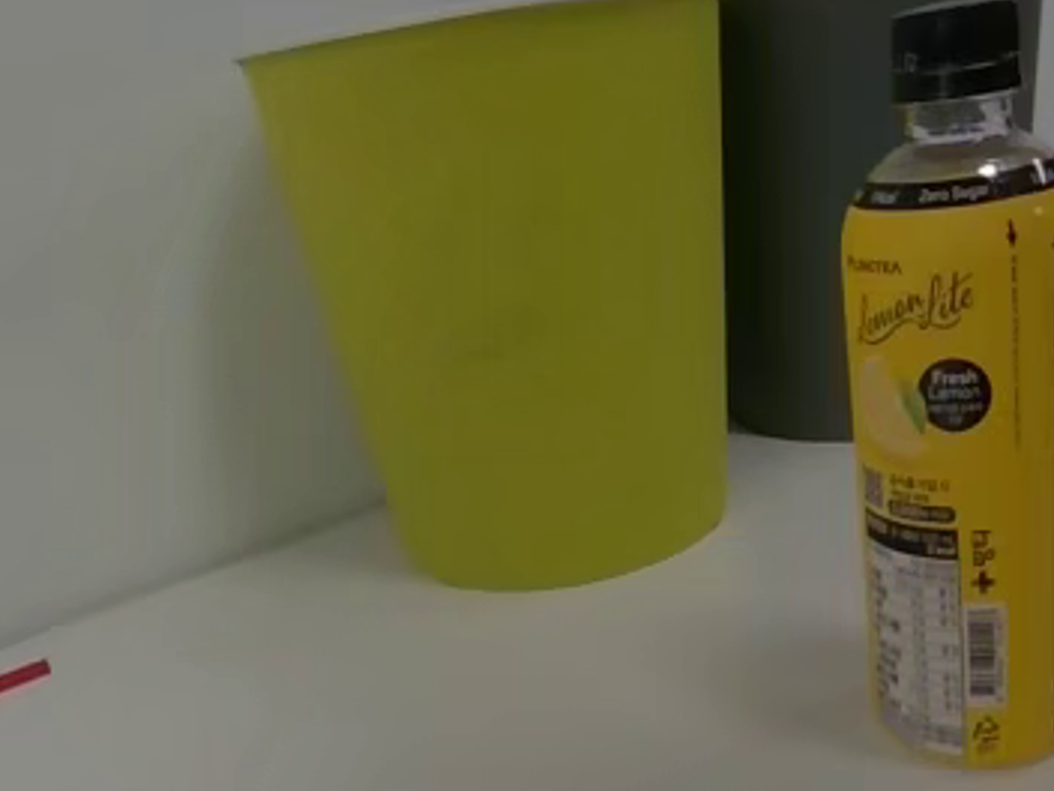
Is the bottle near 968,423 lost if only the right half of the frame is kept? No
If the robot was trying to centre the bottle near 968,423, did its aim overshoot to the right? No
